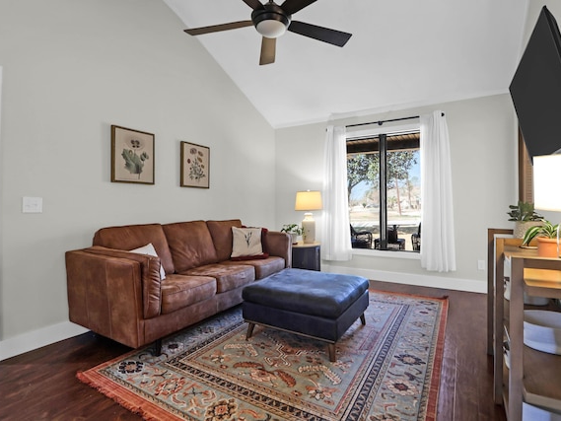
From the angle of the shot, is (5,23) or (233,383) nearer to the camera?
(233,383)

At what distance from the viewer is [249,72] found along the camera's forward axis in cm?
423

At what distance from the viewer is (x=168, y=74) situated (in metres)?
3.49

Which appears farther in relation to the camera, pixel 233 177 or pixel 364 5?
pixel 233 177

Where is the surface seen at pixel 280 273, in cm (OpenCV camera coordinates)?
(0, 58, 285)

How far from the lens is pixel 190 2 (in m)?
3.46

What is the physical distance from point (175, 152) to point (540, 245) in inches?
133

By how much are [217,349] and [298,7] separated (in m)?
2.52

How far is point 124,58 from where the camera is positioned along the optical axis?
10.1 ft

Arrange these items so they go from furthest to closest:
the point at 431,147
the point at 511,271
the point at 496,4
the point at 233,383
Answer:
the point at 431,147 > the point at 496,4 > the point at 233,383 > the point at 511,271

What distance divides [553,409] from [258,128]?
4.51m

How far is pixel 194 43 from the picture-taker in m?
3.82

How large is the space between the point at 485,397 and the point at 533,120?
68.0 inches

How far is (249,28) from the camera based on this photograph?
362cm

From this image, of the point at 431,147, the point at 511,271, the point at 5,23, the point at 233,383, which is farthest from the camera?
the point at 431,147

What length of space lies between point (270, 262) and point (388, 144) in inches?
98.7

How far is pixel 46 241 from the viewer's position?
8.23 ft

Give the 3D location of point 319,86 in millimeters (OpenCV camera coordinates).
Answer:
(539, -1687, 4188)

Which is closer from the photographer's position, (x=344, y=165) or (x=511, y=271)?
(x=511, y=271)

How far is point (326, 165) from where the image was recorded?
4.70m

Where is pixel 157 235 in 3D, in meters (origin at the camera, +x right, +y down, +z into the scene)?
(-1.23, 0.25, 3.12)

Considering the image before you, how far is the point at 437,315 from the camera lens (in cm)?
298

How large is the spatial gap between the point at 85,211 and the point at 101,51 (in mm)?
1466
